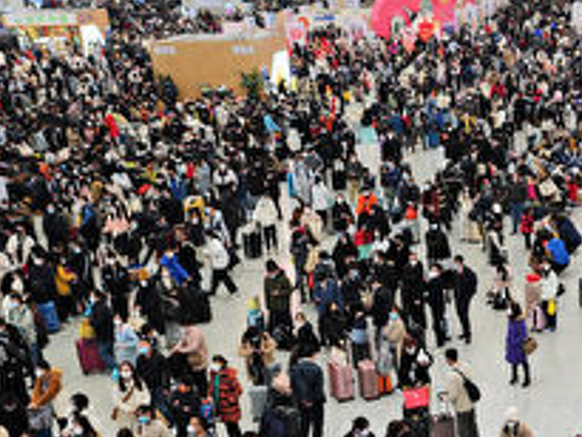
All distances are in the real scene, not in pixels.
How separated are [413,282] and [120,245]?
211 inches

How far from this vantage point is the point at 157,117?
2864cm

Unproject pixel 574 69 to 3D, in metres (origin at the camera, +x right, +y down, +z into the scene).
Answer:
(8.75, -4.73, 31.39)

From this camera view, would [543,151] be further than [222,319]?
Yes

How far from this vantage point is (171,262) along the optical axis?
15.4 m

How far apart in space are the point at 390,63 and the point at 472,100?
32.2 ft

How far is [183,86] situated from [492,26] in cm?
1883

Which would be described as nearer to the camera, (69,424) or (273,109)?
(69,424)

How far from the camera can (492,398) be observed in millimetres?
12323

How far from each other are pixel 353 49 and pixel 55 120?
16.0 meters

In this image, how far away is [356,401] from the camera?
12948mm

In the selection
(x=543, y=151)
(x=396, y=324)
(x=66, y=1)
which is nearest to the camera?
(x=396, y=324)

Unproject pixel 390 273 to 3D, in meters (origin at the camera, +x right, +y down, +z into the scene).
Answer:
(1.32, 0.73, 13.75)

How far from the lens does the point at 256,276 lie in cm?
1870

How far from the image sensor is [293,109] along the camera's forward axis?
28084mm

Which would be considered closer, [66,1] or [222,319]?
[222,319]

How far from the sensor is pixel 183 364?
40.0ft

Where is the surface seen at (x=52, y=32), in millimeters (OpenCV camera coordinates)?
(-9429, -7609, 47864)

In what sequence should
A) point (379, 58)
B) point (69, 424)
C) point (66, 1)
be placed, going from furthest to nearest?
point (66, 1), point (379, 58), point (69, 424)

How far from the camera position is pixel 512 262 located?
57.2 feet

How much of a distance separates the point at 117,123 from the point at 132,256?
11.6 m

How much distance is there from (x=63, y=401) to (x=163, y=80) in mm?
22105

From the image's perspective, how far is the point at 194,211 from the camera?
59.4 ft
